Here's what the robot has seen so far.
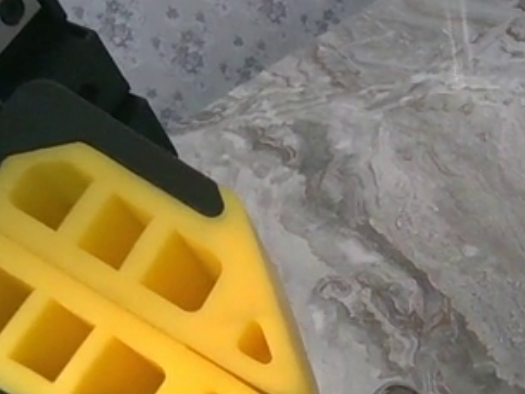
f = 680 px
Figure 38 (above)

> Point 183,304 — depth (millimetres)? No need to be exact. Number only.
111
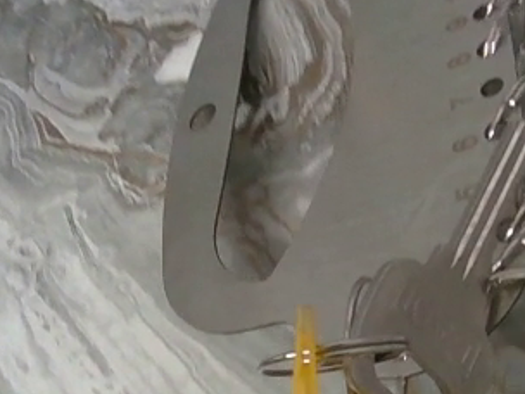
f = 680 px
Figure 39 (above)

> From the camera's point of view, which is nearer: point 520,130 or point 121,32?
point 520,130
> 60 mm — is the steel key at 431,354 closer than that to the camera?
No.
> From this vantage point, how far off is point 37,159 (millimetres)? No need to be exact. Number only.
213
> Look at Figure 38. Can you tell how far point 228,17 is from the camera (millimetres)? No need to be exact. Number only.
774
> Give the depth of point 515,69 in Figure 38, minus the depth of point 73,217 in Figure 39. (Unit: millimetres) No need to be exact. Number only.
406
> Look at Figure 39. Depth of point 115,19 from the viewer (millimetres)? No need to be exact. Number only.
222
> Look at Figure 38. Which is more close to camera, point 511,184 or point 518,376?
point 518,376
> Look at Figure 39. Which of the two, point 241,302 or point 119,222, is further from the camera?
point 119,222
